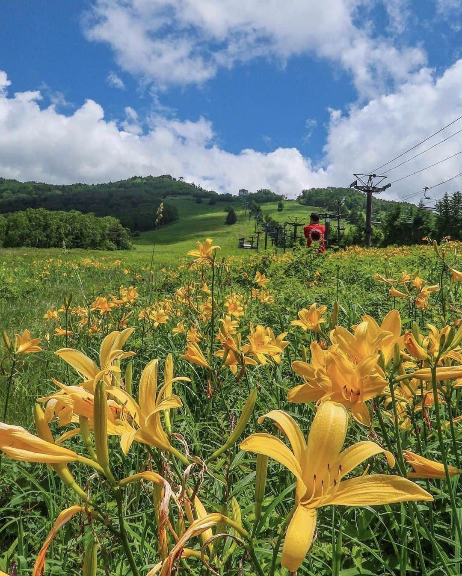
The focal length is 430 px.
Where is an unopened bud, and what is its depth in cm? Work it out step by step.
Position in the image: (101, 424)
Endpoints: (100, 380), (104, 468)
Span in the image = √((104 - 100)² + (468 - 380)²) = 88 px
Actual span ≈ 5.2 cm
Distance from the camera = focal length × actual span / span in the image = 430 × 5.2 / 88 = 25.4 cm
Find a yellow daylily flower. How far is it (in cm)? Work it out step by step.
Position in the image: (325, 473)
Endpoints: (254, 433), (430, 499)
Span in the image = √((430 - 254)² + (499 - 433)²) = 188 px
Actual span ≈ 11.5 cm
Distance from the camera = focal length × actual span / span in the image = 430 × 11.5 / 188 = 26.3 cm
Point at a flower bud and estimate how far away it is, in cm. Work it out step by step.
Position in the image: (54, 467)
Endpoints: (34, 406), (83, 499)
Span in the image = √((83 - 34)² + (499 - 406)²) = 105 px
Actual span ≈ 6.9 cm
Distance from the camera = focal length × actual span / span in the image = 430 × 6.9 / 105 = 28.3 cm
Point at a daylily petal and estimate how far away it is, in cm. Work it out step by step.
Position in the image: (377, 491)
Endpoints: (323, 503), (430, 494)
Span in the image = √((430 - 323)² + (503 - 494)²) = 107 px
Actual span ≈ 6.0 cm
Distance from the camera = focal length × actual span / span in the image = 430 × 6.0 / 107 = 24.1 cm
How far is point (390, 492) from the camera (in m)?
0.234
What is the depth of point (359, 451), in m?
0.269
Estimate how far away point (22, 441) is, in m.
0.253
